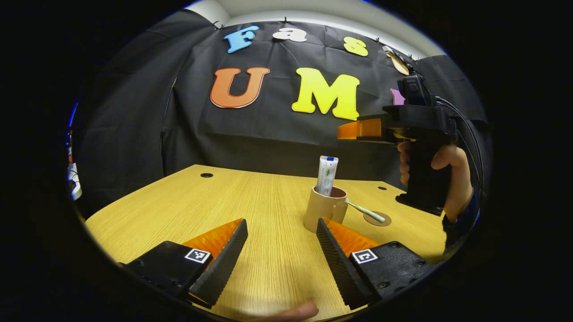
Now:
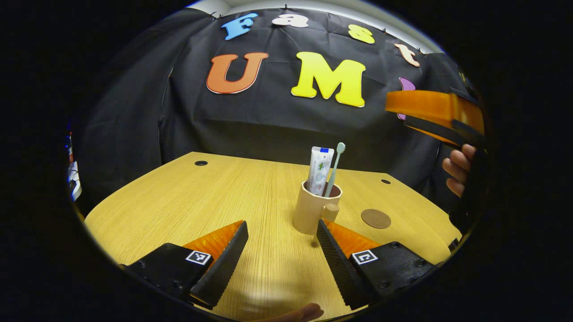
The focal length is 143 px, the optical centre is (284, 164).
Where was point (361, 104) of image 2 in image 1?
[356, 118]
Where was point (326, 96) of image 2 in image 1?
[323, 111]
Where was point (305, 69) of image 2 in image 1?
[304, 85]
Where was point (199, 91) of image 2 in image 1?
[203, 104]
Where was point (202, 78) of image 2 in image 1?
[206, 90]
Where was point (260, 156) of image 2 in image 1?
[263, 168]
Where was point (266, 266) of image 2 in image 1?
[288, 264]
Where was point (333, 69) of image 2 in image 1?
[330, 84]
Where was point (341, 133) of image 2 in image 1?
[338, 145]
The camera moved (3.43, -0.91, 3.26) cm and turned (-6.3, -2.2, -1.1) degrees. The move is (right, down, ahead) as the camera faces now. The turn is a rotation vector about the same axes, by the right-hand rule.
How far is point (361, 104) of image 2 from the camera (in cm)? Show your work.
Same point in image 1: (356, 118)
Lens distortion: too large to triangulate
Estimated depth ≈ 54.7 cm
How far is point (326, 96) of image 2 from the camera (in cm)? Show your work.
Same point in image 1: (323, 111)
Lens distortion: too large to triangulate
Estimated depth ≈ 54.7 cm
